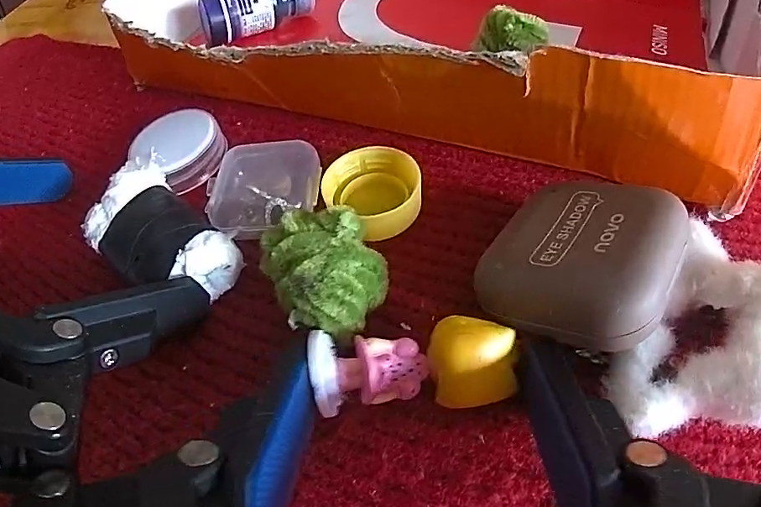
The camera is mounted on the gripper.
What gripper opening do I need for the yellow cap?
0.020 m
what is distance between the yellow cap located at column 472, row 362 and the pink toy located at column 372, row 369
0.022 m
